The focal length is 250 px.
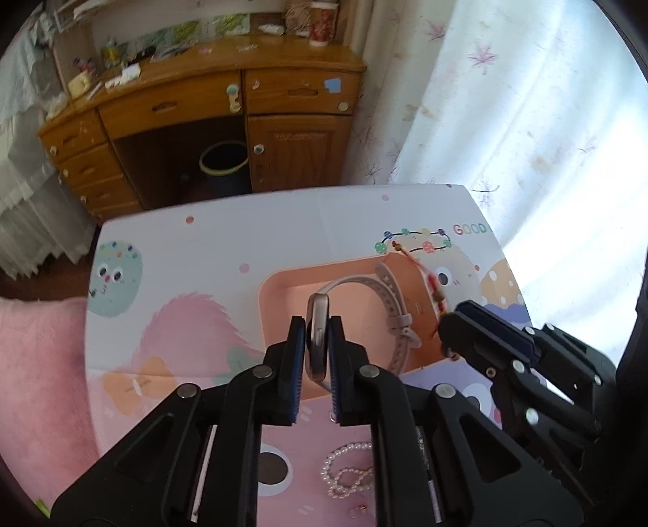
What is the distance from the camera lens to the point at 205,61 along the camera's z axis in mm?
503

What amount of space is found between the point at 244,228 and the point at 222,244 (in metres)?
0.04

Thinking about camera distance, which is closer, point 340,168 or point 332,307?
point 332,307

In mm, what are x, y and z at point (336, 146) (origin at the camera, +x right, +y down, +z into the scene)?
(65, -381, 818)

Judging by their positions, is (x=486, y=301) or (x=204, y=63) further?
(x=204, y=63)

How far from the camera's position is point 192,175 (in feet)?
4.09

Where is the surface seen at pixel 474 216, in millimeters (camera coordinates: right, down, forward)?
(288, -70, 390)

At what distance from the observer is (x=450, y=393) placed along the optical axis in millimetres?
59

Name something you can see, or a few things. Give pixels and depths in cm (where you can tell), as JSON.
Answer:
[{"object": "cartoon-printed table mat", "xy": [243, 235], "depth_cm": 31.6}, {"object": "pale pink perforated strap", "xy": [397, 302]}, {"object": "shallow peach plastic tray", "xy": [276, 284], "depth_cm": 25.8}]

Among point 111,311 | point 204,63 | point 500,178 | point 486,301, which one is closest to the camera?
point 111,311

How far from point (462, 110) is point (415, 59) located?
152 mm

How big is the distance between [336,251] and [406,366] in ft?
0.55

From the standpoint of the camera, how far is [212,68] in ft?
1.59

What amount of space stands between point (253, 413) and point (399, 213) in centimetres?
35.7

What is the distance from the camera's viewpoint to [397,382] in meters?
0.07

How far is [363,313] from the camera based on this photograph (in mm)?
281

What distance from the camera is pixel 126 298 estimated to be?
0.825 ft

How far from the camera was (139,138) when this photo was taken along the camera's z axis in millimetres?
736
